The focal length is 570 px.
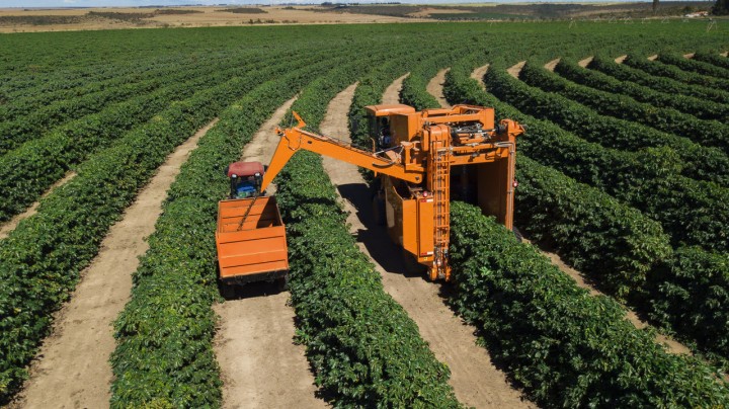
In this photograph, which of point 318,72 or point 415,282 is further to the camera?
point 318,72

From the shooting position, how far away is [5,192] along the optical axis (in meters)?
21.3

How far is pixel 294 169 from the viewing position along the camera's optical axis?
20.1 meters

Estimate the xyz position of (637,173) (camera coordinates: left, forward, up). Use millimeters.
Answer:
(-9195, 19281, 1041)

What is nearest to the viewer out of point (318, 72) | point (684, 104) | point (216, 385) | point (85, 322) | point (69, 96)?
point (216, 385)

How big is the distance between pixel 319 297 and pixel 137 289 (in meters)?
4.25

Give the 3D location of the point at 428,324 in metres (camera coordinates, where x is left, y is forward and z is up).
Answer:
(-1.54, 13.73, -2.88)

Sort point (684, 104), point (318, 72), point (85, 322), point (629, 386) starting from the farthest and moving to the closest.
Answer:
point (318, 72)
point (684, 104)
point (85, 322)
point (629, 386)

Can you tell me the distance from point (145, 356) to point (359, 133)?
19.2m

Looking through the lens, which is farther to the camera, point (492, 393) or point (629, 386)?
point (492, 393)

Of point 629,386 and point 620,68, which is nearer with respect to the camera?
point 629,386

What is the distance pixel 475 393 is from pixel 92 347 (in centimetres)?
857

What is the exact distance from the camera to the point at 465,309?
45.5ft

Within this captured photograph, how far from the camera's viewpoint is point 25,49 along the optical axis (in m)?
70.6

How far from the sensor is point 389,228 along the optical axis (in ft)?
55.9

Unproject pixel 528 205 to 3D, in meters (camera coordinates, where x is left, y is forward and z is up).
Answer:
(-5.27, 18.44, -0.02)

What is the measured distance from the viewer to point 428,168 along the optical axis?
14.7m

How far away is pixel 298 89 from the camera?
149ft

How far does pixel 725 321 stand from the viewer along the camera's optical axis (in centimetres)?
1198

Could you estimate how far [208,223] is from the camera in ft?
55.3

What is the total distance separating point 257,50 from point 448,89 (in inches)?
1303

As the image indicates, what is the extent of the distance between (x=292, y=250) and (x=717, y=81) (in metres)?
33.5

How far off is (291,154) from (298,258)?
9.41ft
